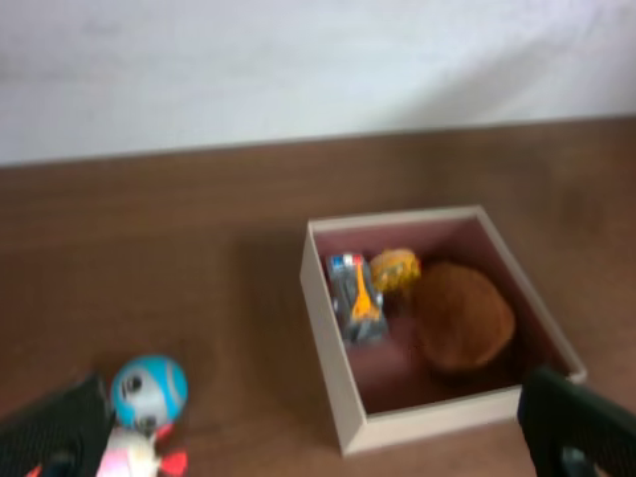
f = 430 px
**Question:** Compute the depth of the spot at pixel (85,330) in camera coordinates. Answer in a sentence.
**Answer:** From the lens, the spot at pixel (85,330) is about 0.418 m away.

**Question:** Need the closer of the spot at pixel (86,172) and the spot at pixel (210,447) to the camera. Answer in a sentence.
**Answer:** In the comparison between the spot at pixel (86,172) and the spot at pixel (210,447), the closer to the camera is the spot at pixel (210,447).

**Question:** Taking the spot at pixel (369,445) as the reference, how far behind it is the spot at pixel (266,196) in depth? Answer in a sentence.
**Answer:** From the camera, the spot at pixel (266,196) is more distant than the spot at pixel (369,445) by 0.203 m.

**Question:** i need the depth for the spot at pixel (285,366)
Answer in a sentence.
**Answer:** From the viewpoint of this photo, the spot at pixel (285,366) is 0.416 m away.

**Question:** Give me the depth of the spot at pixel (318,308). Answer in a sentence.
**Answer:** Relative to the camera, the spot at pixel (318,308) sits at a depth of 0.405 m.

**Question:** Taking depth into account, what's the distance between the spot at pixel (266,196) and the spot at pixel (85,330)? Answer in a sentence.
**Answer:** The Euclidean distance from the spot at pixel (266,196) to the spot at pixel (85,330) measures 0.261 m.

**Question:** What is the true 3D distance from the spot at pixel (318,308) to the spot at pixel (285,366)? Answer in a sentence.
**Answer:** A straight line from the spot at pixel (318,308) to the spot at pixel (285,366) would be 0.068 m long.

